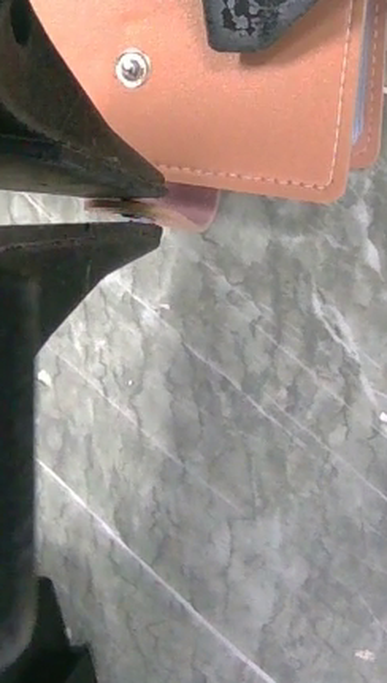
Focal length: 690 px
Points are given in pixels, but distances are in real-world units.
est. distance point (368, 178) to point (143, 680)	193 mm
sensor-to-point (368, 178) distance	169 mm
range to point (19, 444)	35 mm
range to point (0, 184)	117 mm
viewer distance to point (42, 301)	84 mm
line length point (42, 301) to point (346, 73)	89 mm
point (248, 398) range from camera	205 mm
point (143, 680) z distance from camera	262 mm
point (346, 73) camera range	137 mm
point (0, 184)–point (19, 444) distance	91 mm
